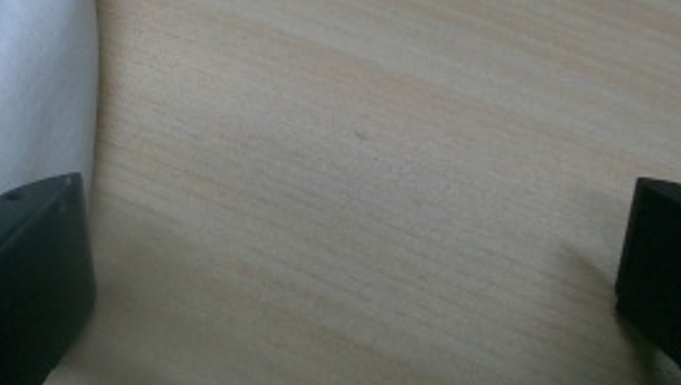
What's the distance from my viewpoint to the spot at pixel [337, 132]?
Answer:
~122 millimeters.
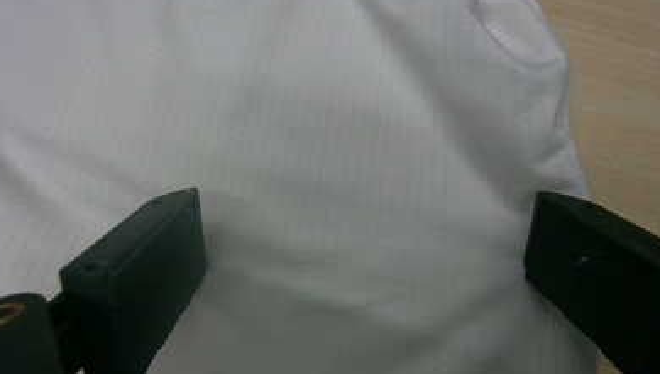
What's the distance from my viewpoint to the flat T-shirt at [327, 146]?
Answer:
~117 millimeters.
